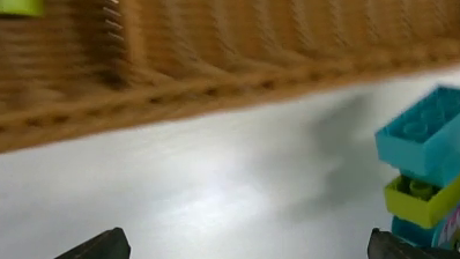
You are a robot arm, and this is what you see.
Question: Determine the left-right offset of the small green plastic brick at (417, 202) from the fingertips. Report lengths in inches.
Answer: From here, 3.7 in right.

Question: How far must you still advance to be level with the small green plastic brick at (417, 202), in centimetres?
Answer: 7.6 cm ahead.

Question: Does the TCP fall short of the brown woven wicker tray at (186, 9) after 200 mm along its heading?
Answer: No.

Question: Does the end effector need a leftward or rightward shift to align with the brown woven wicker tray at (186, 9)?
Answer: My answer: left.

